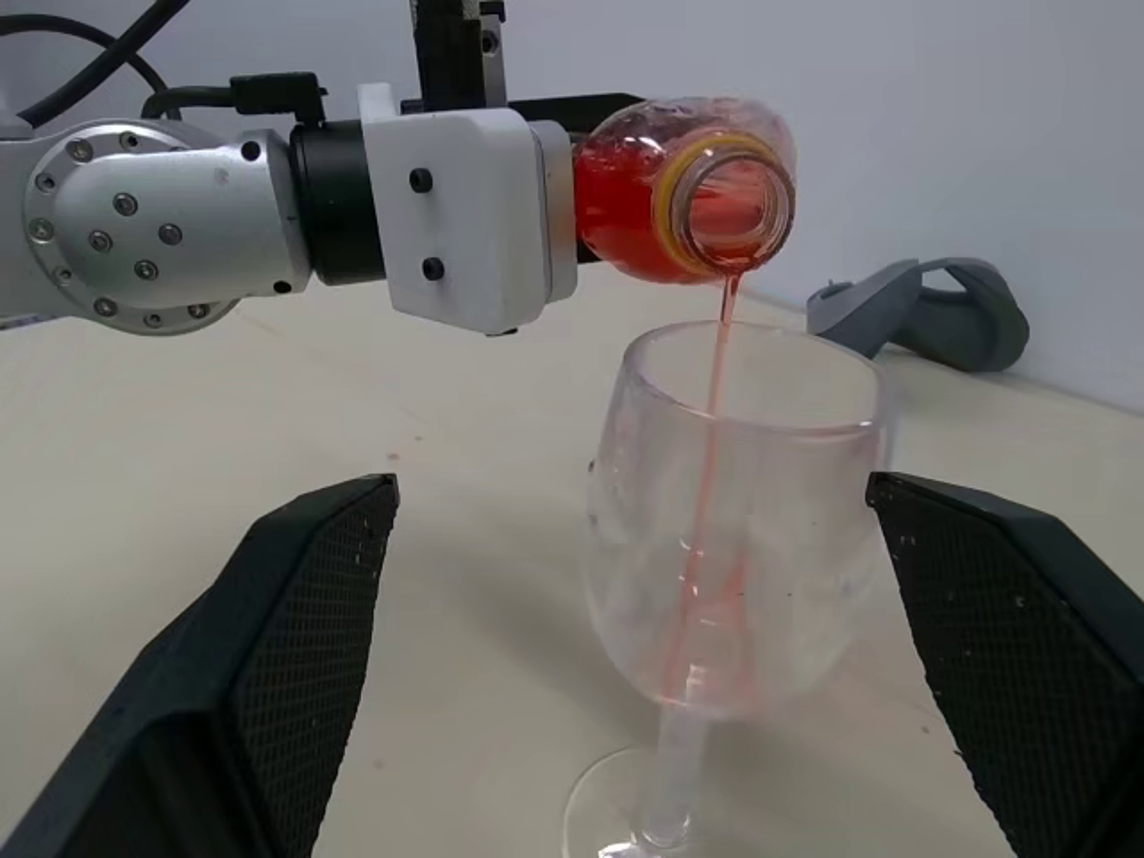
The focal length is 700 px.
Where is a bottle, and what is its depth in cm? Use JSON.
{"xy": [685, 179], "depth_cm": 14.7}
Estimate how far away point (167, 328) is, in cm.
19.3
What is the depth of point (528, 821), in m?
0.234
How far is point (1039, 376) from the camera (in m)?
0.559
